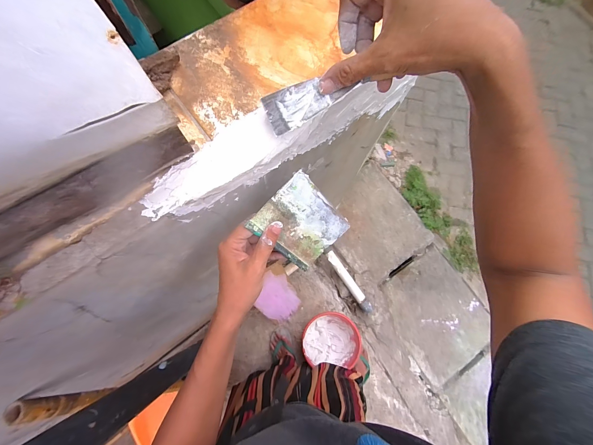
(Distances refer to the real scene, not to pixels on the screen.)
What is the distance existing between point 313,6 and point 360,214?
3.916 feet

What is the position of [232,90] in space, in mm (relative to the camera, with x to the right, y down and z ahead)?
(-64, -131, 263)

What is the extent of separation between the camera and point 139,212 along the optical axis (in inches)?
8.91

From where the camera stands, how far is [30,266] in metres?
0.212

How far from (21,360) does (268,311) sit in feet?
2.561

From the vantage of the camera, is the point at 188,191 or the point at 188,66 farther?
the point at 188,66

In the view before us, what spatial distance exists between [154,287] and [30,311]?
0.148 m

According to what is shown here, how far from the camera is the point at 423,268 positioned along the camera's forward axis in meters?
1.386

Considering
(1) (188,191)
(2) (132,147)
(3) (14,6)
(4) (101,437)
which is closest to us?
(3) (14,6)

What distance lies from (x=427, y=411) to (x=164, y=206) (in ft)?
4.995

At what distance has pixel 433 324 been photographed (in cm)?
130.5

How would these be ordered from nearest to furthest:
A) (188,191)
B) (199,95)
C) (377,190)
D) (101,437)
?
(188,191) < (199,95) < (101,437) < (377,190)

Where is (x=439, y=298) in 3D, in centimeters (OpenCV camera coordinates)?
(70.8, 37.9, 131.2)

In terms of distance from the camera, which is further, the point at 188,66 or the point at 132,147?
the point at 188,66

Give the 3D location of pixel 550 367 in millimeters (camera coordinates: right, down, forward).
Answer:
(172, 98, 180)

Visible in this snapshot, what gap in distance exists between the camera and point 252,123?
25.7 centimetres

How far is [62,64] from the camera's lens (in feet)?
0.368

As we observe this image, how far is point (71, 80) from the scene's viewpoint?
4.54 inches

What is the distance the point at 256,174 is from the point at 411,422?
1.300 metres

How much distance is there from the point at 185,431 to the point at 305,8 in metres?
0.485

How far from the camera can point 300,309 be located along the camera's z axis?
1.240 meters

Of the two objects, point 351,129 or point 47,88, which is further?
point 351,129

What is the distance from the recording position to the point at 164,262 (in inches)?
12.49
